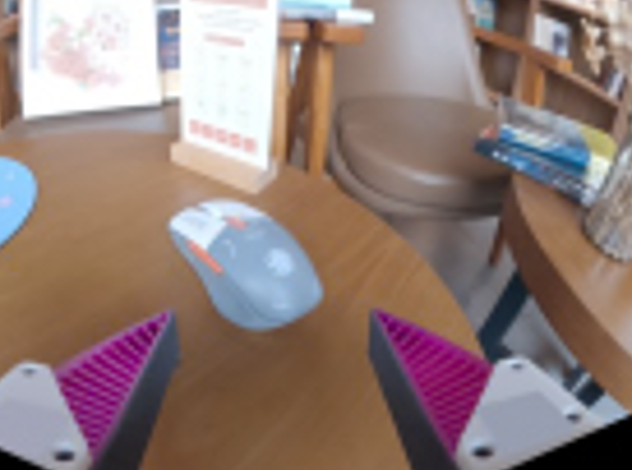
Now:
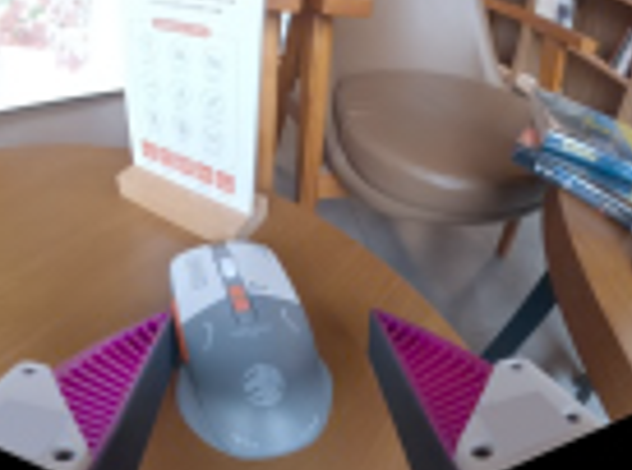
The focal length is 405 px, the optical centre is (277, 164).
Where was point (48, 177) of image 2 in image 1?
[112, 151]
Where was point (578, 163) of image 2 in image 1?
[531, 151]
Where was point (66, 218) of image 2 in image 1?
[130, 175]
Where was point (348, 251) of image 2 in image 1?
[335, 198]
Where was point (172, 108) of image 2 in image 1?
[215, 95]
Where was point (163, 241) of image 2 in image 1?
[204, 188]
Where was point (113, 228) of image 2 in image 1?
[166, 180]
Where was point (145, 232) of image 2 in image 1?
[190, 183]
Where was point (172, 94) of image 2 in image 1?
[216, 85]
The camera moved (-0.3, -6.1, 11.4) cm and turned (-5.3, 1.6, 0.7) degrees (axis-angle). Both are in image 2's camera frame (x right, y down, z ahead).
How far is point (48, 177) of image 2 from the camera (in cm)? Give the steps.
In image 1: (112, 151)
Lens distortion: too large to triangulate
Depth ≈ 29.7 cm
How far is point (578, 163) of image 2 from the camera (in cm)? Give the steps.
In image 1: (531, 151)
Lens distortion: too large to triangulate
Depth ≈ 33.9 cm
